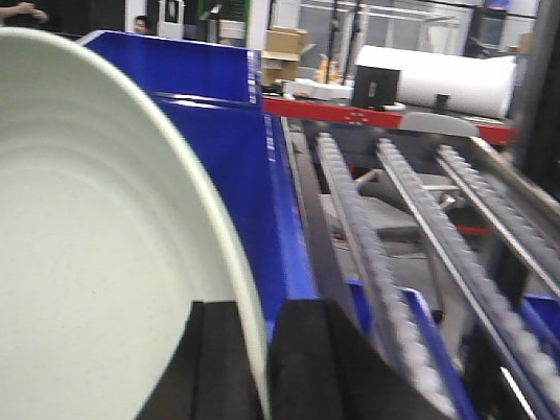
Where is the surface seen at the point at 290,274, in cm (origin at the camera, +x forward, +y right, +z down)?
(36.0, 0.8, 4.4)

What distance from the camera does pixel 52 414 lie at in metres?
0.18

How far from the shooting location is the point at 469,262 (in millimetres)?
786

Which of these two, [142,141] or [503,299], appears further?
[503,299]

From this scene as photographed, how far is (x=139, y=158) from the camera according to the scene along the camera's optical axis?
164 mm

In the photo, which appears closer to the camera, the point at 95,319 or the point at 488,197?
the point at 95,319

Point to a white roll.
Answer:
(441,76)

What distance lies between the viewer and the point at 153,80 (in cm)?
113.7

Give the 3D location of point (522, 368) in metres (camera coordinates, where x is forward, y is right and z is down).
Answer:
(0.595, 0.269, 0.175)

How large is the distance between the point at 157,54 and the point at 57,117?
1010 mm

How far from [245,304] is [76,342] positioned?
9.7 cm

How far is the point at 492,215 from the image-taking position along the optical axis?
3.267 feet

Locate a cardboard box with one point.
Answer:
[285,39]

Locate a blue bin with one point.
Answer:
[207, 76]

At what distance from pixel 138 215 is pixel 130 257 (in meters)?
0.01

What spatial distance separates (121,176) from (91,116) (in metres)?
0.02

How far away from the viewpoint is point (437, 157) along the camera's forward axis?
1.26m

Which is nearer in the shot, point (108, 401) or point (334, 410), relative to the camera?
point (334, 410)

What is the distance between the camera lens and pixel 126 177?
0.564 ft

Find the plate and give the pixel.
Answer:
[55,275]

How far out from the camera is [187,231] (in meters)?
0.16
